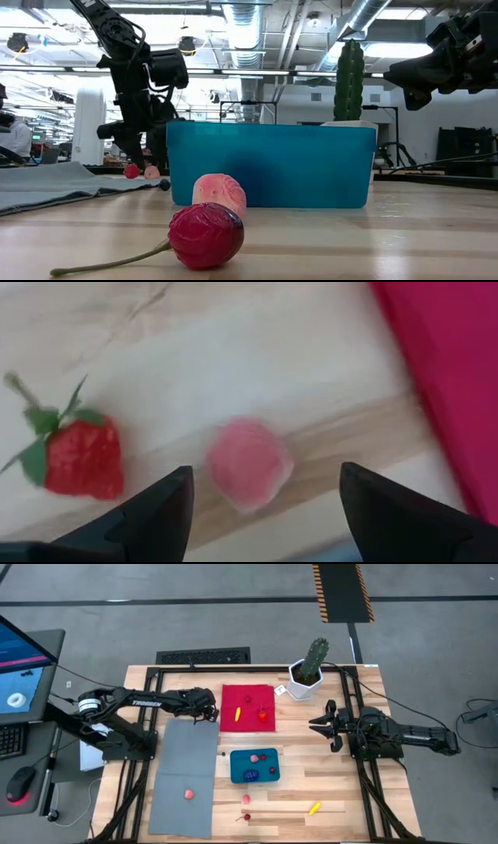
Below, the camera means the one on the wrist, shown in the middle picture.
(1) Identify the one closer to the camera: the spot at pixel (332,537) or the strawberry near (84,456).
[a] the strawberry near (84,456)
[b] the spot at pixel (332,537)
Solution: a
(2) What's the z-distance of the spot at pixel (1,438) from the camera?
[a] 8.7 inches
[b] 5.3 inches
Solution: b
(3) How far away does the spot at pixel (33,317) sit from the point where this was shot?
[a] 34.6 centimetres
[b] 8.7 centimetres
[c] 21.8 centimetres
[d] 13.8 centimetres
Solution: d
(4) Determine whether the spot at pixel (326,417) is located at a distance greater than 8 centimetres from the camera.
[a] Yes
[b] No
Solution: a
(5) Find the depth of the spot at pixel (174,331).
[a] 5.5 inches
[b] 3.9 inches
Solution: a
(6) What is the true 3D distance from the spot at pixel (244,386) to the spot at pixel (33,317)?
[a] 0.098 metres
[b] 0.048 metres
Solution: a
